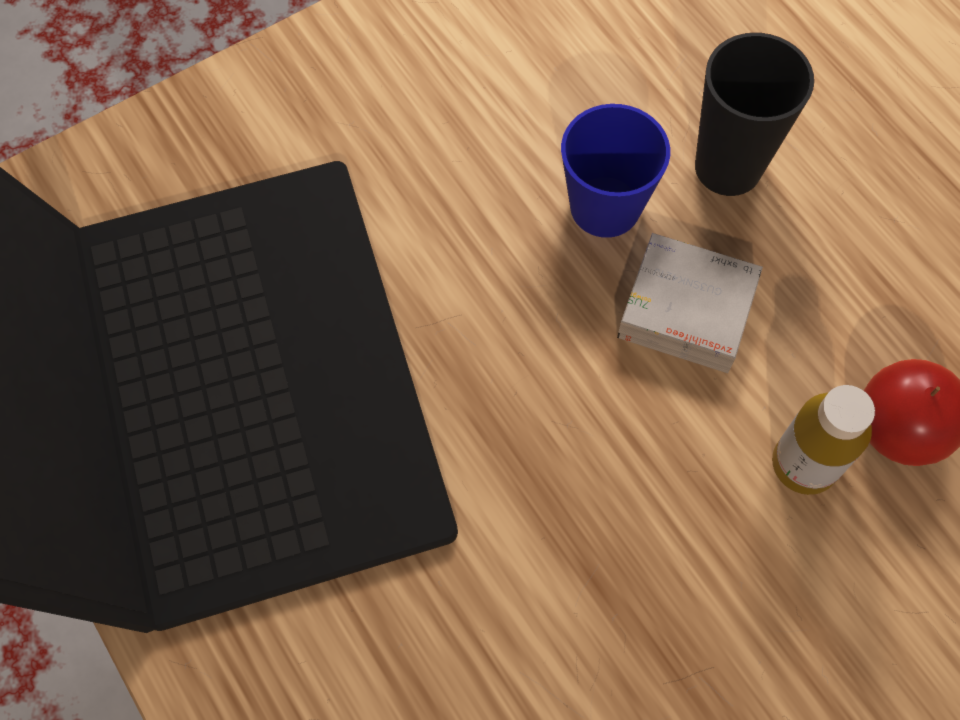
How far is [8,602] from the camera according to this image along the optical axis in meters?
0.596

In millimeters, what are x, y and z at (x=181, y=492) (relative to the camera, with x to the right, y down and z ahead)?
(-196, 87, 762)

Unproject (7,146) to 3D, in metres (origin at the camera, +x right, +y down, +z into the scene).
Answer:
(-0.708, -0.320, 1.735)

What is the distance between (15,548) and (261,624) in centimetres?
18.2

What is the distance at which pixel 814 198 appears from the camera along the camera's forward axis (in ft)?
2.828

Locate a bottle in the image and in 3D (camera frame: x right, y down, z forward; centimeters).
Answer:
(824, 440), at (20.8, 4.9, 70.0)

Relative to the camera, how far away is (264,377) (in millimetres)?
794

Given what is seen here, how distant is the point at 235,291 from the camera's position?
82.1 cm

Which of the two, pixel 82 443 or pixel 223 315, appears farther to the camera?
pixel 223 315

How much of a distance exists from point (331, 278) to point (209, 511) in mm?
185

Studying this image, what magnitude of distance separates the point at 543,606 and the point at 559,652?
3.1 cm

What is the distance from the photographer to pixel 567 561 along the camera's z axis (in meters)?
0.755

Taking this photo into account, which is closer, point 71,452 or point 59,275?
point 71,452

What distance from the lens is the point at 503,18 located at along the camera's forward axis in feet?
3.051

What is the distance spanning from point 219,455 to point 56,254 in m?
0.179

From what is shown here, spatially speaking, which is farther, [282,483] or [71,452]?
[282,483]

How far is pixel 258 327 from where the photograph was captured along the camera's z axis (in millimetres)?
809

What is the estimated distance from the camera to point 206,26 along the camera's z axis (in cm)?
182.1

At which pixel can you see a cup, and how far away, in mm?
(751, 90), 830 mm
